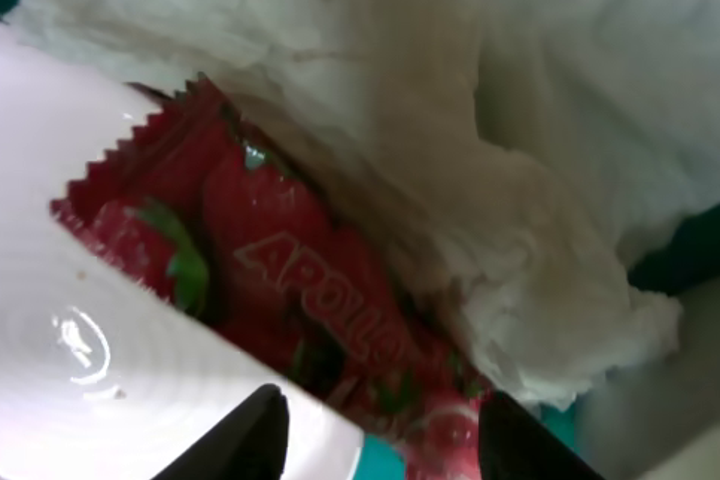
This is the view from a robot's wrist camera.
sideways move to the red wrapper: left: 2cm
